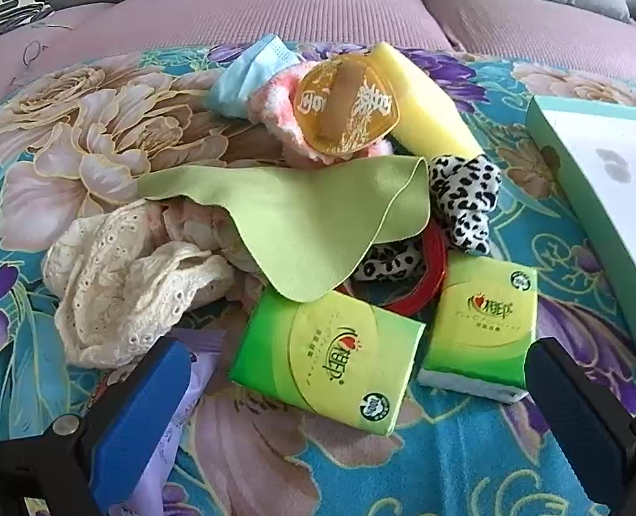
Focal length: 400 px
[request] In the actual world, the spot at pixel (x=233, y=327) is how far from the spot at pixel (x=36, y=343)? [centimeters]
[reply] approx. 11.5 cm
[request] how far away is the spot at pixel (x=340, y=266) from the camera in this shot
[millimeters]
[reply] approx. 159 mm
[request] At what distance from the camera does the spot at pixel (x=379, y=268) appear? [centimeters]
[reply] approx. 17.9 cm
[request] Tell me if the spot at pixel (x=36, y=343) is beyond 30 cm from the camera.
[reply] no
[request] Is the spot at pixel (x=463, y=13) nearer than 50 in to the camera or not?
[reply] yes
